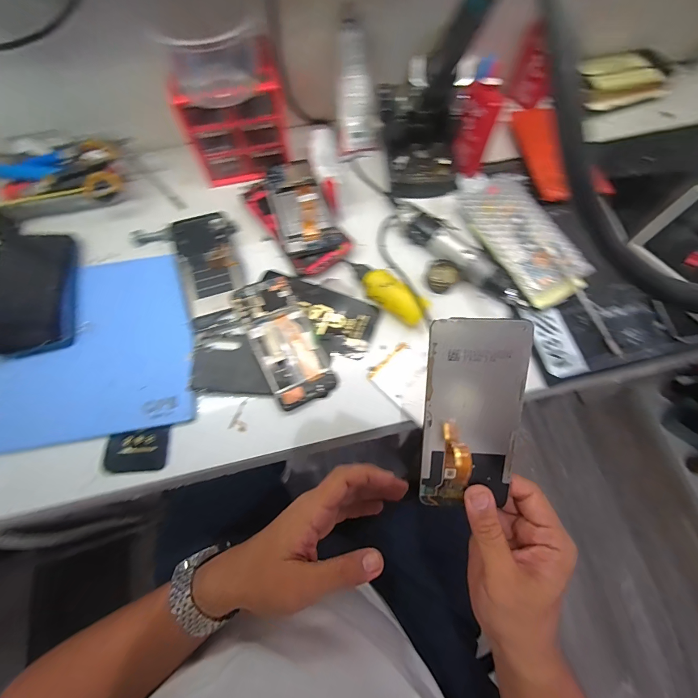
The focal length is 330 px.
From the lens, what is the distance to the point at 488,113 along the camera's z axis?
41.4cm

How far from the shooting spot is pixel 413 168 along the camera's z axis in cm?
48.1

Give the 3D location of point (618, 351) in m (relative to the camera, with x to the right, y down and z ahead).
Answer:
(0.312, 0.002, 0.384)

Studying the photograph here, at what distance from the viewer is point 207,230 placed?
0.44m

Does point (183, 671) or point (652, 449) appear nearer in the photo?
point (183, 671)

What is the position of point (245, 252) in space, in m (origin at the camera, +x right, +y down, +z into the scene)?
(-0.137, -0.127, 0.437)

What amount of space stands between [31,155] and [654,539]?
5.615 feet

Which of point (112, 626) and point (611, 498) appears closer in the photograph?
point (112, 626)

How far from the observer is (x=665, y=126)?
1.749 feet

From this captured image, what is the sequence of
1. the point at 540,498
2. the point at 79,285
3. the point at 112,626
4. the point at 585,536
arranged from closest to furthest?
the point at 540,498, the point at 112,626, the point at 79,285, the point at 585,536

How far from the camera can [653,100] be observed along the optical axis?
0.53 m

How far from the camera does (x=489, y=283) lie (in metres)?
0.40

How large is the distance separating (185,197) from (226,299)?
0.19 metres

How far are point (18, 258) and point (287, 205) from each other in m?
0.35

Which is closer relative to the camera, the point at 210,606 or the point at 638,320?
the point at 210,606

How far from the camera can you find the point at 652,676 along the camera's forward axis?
0.86 metres

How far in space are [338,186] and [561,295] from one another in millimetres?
304

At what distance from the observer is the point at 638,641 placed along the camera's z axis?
0.89m

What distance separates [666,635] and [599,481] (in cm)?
39.2

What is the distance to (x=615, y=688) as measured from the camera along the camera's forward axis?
87.6 centimetres

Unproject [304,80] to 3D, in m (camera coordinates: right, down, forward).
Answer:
(-0.064, -0.383, 0.473)

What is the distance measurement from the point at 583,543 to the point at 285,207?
49.10 inches

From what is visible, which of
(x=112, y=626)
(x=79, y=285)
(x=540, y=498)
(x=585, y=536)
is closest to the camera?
(x=540, y=498)
